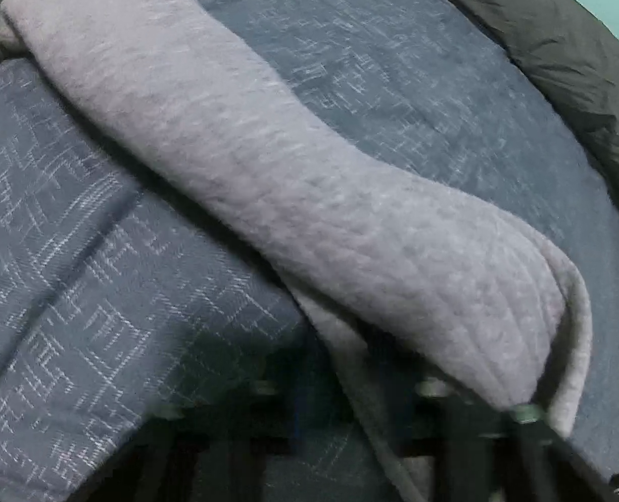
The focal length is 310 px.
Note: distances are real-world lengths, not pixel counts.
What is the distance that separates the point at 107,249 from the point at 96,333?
3.0 centimetres

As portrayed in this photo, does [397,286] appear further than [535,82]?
No

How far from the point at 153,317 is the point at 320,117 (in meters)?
0.129

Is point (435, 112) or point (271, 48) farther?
point (435, 112)

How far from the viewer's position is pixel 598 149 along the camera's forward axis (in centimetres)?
35.8

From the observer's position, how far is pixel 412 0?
300mm

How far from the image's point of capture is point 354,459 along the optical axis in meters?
0.104

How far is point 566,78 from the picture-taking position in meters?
0.330

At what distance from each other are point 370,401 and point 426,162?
0.146 m

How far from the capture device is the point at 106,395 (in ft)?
0.263

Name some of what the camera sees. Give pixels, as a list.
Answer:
- sleeve (256, 157)

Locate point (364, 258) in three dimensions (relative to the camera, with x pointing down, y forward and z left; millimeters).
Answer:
(2, 94, -17)

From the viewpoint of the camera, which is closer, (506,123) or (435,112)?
(435,112)

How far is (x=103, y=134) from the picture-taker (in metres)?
0.107

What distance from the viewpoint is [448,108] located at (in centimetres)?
22.1

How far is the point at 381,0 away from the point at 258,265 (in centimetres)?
33.7

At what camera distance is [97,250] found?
3.72 inches

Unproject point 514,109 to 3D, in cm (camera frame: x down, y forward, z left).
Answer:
(-17.4, 29.0, -24.2)
